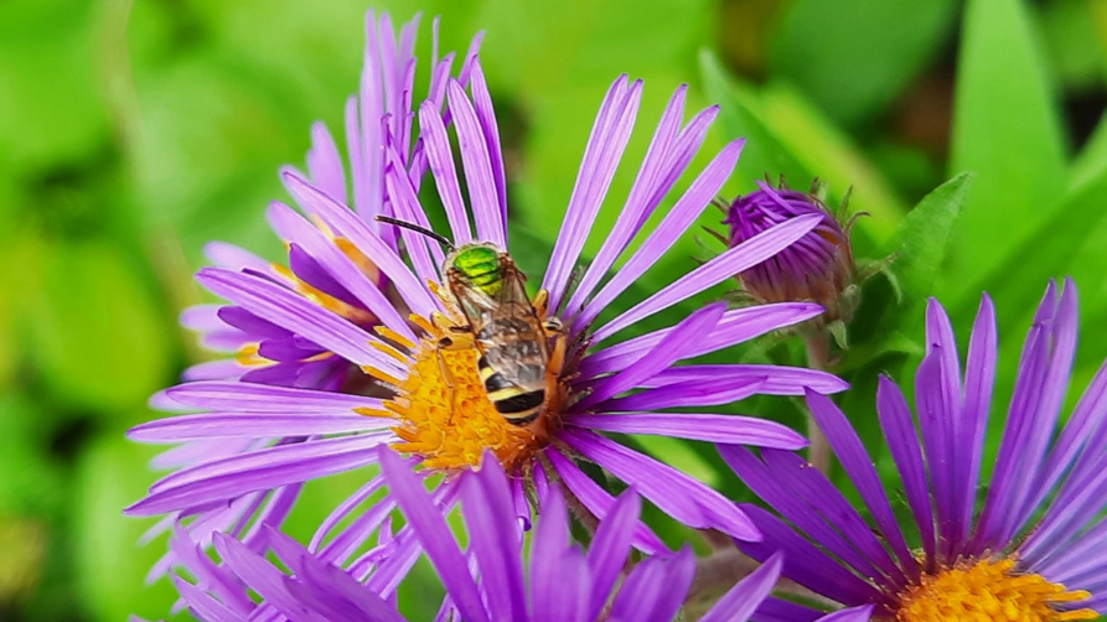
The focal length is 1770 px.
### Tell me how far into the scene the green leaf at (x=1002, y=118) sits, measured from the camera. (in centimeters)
13.2 centimeters

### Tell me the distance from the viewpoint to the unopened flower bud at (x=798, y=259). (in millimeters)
92 millimeters

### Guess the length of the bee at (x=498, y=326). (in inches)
0.5 inches

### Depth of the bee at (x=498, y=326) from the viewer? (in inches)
3.7 inches

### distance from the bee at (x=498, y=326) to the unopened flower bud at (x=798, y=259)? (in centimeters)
1.6 centimeters

